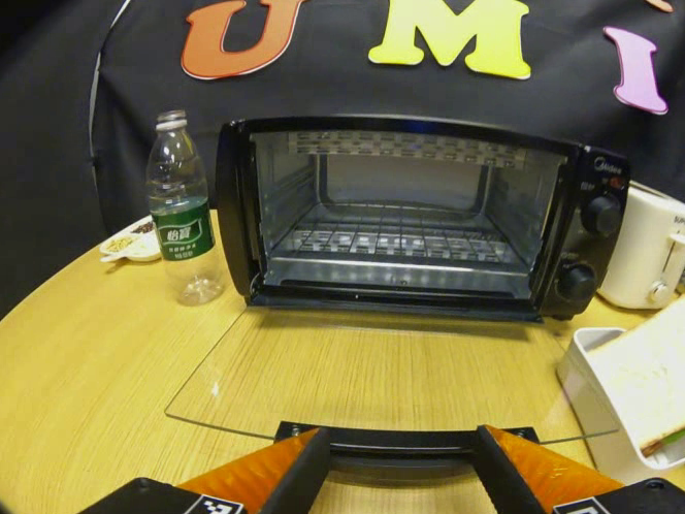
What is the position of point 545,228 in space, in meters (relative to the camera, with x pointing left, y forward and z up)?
(-0.162, 0.232, 0.031)

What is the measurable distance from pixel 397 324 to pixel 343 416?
4.66 inches

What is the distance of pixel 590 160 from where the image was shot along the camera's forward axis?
0.617 ft

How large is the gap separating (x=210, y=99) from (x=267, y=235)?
52.7cm

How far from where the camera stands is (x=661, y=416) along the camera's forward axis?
11.0 centimetres

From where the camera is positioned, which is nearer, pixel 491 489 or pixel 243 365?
pixel 491 489

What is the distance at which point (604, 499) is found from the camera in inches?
1.74

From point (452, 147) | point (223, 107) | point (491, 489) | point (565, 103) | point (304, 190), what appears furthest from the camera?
point (223, 107)

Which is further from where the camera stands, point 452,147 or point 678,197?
point 678,197

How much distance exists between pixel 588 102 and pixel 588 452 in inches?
28.08

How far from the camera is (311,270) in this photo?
0.992 feet

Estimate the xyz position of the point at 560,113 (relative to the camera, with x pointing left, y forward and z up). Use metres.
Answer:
(-0.413, 0.503, 0.354)

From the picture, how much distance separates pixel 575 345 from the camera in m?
0.19

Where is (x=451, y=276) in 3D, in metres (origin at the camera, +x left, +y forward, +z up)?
(-0.098, 0.287, -0.019)

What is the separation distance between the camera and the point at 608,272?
278mm

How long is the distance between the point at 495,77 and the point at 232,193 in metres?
0.57

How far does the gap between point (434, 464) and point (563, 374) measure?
0.506 ft

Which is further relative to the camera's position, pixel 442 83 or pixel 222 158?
pixel 442 83

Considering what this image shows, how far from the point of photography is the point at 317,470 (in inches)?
4.47

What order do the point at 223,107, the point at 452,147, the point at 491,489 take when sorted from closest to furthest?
the point at 491,489, the point at 452,147, the point at 223,107

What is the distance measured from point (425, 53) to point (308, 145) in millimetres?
497

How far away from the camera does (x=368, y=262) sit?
1.019 feet

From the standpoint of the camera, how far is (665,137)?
428mm
